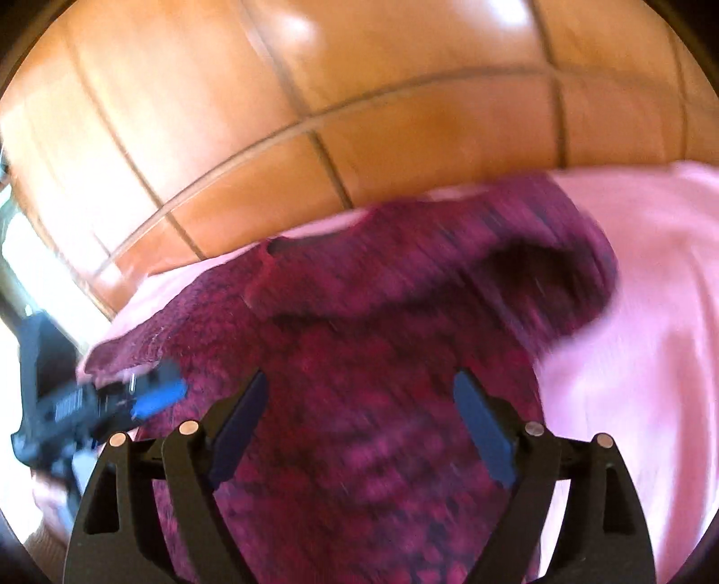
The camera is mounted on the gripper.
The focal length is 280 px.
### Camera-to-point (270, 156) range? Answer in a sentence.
I'd estimate 38.3 cm.

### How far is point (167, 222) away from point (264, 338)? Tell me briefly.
Around 44.8 cm, point to point.

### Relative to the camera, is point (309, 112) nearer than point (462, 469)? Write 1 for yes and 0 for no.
0

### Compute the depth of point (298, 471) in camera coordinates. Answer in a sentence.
Point (298, 471) sits about 16.2 cm away.

